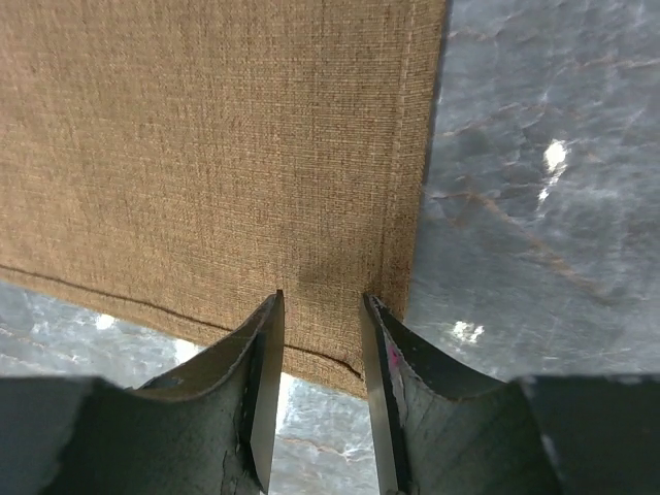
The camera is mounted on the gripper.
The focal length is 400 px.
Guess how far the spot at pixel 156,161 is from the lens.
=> 16 cm
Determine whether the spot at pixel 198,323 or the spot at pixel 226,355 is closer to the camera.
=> The spot at pixel 226,355
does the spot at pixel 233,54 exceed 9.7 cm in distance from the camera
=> Yes
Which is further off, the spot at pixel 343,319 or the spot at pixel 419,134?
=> The spot at pixel 343,319
